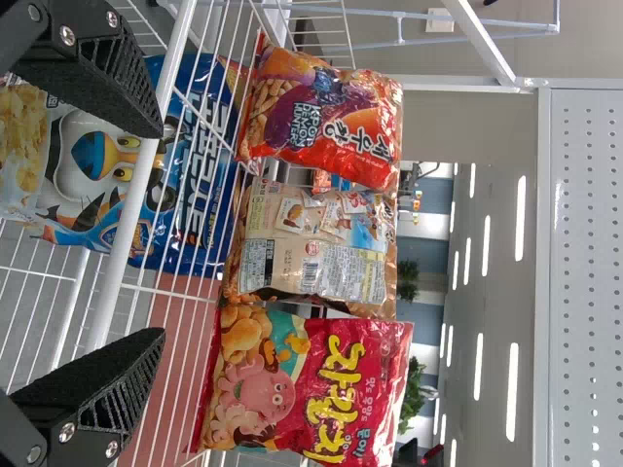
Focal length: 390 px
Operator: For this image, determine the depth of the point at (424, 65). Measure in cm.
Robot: 170.5 cm
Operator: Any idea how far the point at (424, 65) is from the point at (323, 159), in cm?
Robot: 150.5 cm
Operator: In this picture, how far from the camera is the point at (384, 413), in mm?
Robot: 404 mm
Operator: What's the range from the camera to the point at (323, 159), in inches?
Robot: 17.3 in
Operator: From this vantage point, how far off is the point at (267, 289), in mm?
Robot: 411 mm
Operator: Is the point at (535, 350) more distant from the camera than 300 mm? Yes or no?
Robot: yes
